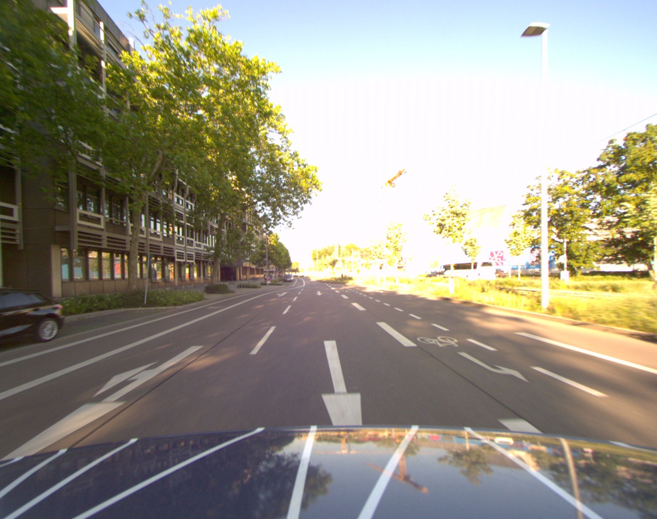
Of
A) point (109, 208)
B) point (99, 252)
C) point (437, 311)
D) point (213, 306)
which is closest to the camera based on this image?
point (437, 311)

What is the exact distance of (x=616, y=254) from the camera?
127ft

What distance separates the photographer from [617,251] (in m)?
38.3

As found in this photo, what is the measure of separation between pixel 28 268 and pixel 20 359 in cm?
1331

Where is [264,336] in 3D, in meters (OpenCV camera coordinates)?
(-1.78, 2.10, 7.97)

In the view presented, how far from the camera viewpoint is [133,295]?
1511cm

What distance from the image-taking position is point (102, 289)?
1960cm

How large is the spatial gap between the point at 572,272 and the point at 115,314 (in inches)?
1817

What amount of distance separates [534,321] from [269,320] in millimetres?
8272

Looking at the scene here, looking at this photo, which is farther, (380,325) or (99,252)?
(99,252)

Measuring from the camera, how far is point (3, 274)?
15406mm

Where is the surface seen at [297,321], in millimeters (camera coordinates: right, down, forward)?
(-1112, 2175, 10287)

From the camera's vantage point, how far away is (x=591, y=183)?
3654cm

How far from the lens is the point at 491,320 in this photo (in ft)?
30.4

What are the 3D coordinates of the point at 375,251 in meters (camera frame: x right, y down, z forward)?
(5.12, -0.83, 34.22)

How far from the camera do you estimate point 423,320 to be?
9.59m

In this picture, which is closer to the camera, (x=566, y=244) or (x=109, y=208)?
(x=109, y=208)

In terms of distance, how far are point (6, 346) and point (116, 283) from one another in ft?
55.9

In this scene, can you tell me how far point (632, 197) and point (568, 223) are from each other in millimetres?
6132

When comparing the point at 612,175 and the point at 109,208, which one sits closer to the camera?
the point at 109,208

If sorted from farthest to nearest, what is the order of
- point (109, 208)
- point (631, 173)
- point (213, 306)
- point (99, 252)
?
1. point (631, 173)
2. point (109, 208)
3. point (99, 252)
4. point (213, 306)

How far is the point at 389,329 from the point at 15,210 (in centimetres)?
2023

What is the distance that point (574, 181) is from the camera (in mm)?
40390
